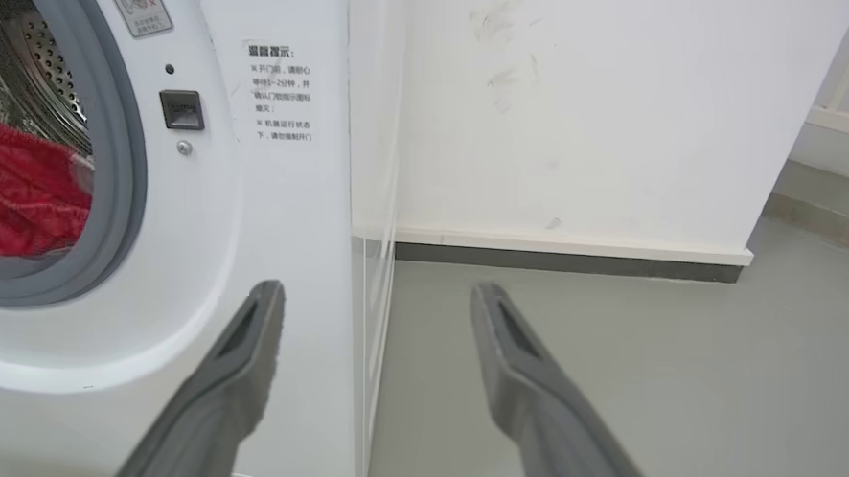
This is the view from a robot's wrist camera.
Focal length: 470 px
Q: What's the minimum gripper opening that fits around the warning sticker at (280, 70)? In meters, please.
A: 0.034 m
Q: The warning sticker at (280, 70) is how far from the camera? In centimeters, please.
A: 23.2 cm
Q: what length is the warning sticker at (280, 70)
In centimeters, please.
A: 5.0 cm
